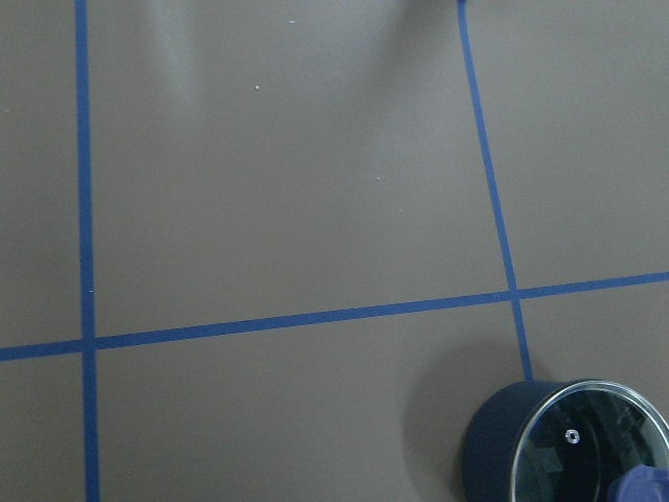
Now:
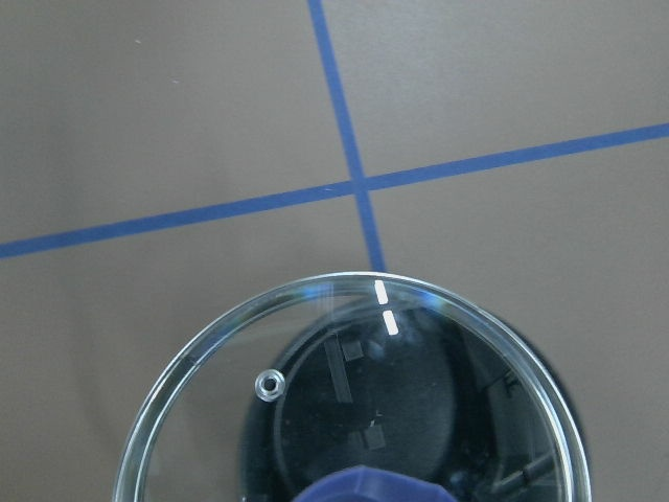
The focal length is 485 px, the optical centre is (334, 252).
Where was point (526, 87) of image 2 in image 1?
[568, 242]
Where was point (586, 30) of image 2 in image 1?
[605, 212]
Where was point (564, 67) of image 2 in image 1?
[591, 233]
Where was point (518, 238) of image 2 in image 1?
[555, 345]
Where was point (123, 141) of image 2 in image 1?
[304, 227]
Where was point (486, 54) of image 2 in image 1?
[547, 215]
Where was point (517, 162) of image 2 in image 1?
[559, 292]
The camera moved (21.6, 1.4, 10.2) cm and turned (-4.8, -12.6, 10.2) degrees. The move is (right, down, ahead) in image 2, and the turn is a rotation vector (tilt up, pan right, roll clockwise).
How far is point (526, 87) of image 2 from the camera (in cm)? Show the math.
Match in image 1: (568, 242)
Lens distortion: small
With the camera's turn undone = (568, 242) rotated by (4.8, 12.6, -10.2) degrees = (710, 138)
Parallax in x = 710 - 526 = 184 px
Pixels from centre = 710 - 334 = 376 px
Depth = (focal length × move right - pixels from centre × move ahead) / parallax = (485 × 21.6 - 376 × 10.2) / 184 = (10476 - 3835.2) / 184 = 6640.8 / 184 = 36.1 cm
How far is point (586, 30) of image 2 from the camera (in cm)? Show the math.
Match in image 1: (605, 212)
Lens distortion: small
With the camera's turn undone = (605, 212) rotated by (4.8, 12.6, -10.2) degrees = (755, 93)
Parallax in x = 755 - 586 = 169 px
Pixels from centre = 755 - 334 = 421 px
Depth = (focal length × move right - pixels from centre × move ahead) / parallax = (485 × 21.6 - 421 × 10.2) / 169 = (10476 - 4294.2) / 169 = 6181.8 / 169 = 36.6 cm
